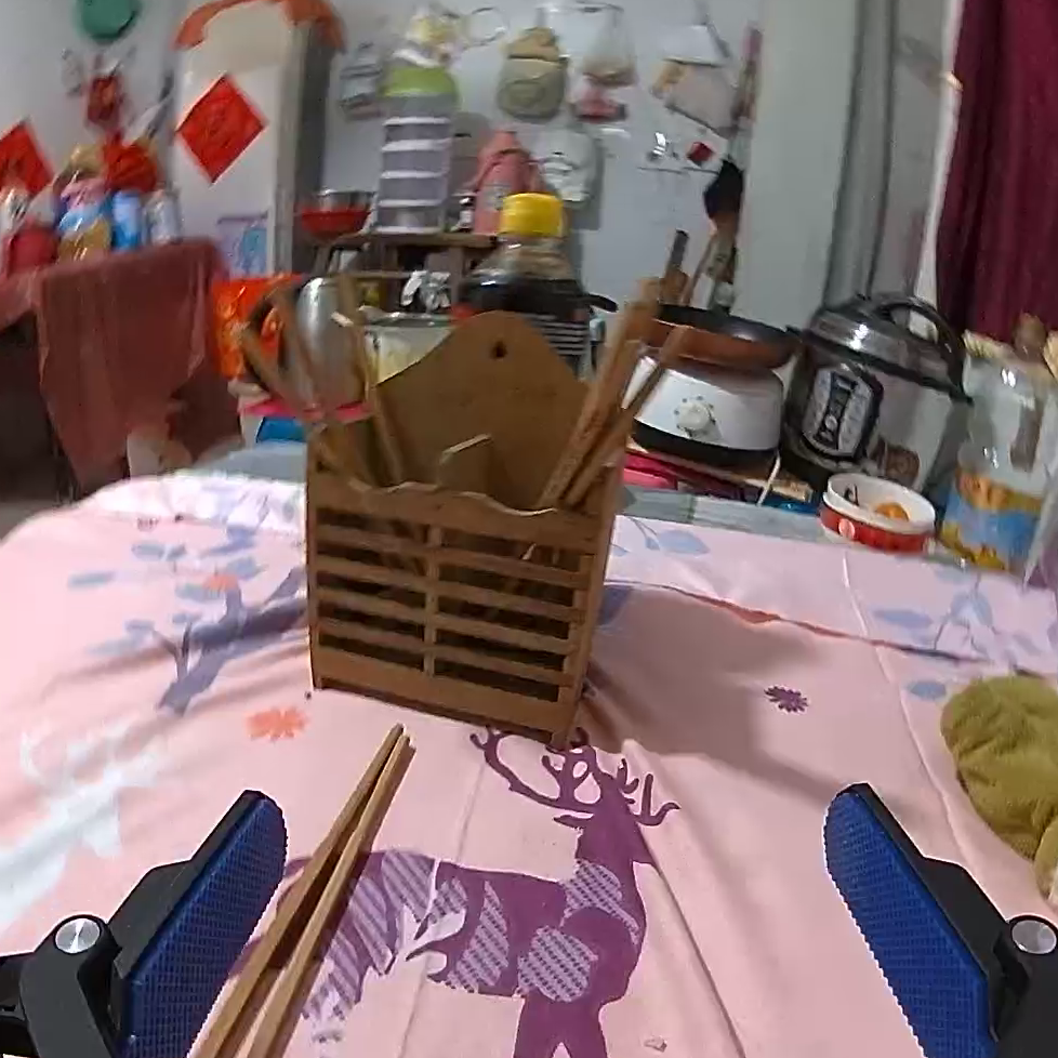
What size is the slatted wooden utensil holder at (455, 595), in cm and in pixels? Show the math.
Real size ≈ 20.2 cm
Edge pixels: (422, 707), (492, 315)
Size in pixels = √((492 − 422)² + (707 − 315)²) = 398 px
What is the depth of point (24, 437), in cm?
186.6
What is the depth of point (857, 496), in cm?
64.0
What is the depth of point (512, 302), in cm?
32.0
